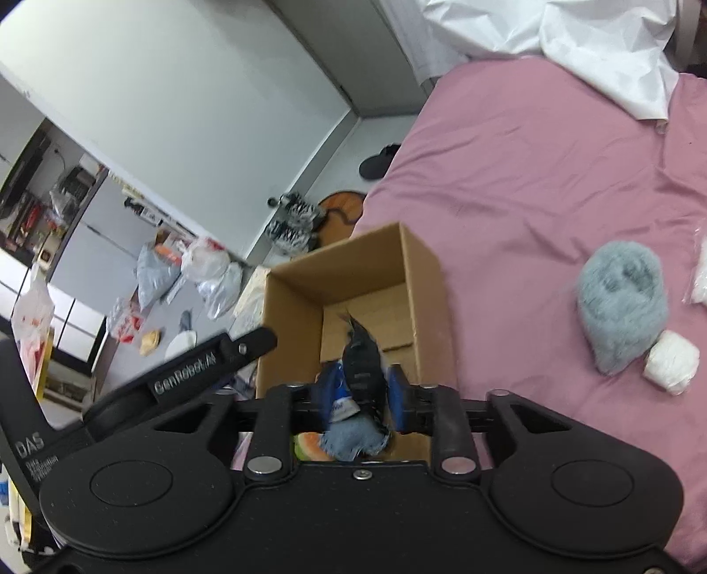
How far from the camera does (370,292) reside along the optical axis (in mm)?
362

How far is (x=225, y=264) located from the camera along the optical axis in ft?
4.140

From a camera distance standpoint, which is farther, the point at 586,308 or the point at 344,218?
the point at 344,218

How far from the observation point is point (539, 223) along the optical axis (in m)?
0.287

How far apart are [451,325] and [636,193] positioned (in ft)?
0.810

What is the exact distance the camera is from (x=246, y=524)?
0.041 metres

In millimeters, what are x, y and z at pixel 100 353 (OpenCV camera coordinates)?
(-2236, 525, 2125)

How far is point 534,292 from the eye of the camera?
0.270 m

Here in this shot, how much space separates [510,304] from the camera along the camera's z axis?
0.279 metres

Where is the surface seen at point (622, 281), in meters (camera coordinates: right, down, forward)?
(0.186, -0.007, 0.181)

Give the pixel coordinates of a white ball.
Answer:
(671, 362)

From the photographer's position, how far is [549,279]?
0.265 m

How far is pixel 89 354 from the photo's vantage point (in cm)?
208.5

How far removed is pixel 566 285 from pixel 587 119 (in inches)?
9.60

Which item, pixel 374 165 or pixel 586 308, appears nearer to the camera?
pixel 586 308

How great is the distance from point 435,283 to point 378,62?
1260 millimetres

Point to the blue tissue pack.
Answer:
[336,390]

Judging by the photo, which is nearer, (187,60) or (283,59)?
(187,60)

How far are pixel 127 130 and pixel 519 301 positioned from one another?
1.208 m
